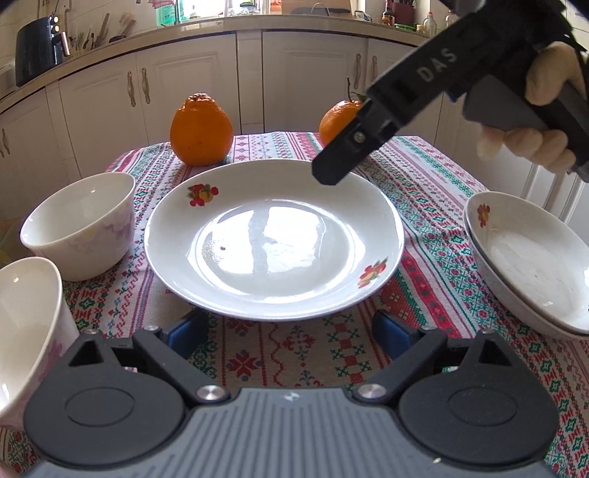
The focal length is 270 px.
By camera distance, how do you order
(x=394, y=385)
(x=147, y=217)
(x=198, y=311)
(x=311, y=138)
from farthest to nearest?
1. (x=311, y=138)
2. (x=147, y=217)
3. (x=198, y=311)
4. (x=394, y=385)

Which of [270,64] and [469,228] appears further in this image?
[270,64]

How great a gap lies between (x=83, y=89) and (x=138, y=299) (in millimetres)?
1091

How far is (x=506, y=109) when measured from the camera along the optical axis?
10.5 cm

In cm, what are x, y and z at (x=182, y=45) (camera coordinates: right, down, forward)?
(-37.6, -69.8, 70.1)

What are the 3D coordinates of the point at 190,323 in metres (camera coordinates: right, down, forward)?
(-0.045, 0.034, 0.113)

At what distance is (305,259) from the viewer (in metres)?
0.196

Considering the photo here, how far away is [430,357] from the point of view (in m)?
0.076

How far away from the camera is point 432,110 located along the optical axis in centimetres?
96.2

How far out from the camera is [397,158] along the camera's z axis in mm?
374

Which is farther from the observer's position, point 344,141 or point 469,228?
point 469,228

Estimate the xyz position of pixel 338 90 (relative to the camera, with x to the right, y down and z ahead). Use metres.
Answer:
(0.176, -0.587, 0.896)

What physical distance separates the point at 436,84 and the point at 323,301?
126 mm

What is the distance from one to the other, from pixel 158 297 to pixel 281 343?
0.089 meters

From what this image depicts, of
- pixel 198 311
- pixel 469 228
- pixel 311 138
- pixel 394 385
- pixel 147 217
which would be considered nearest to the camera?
pixel 394 385

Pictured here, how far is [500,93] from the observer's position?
3.94 inches

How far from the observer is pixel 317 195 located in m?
0.245

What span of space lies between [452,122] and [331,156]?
43.93 inches

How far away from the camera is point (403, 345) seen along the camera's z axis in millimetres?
101

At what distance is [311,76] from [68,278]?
0.979 metres

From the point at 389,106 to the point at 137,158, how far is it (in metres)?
0.404

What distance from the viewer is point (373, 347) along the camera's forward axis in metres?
0.144

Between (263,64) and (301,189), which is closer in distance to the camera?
(301,189)
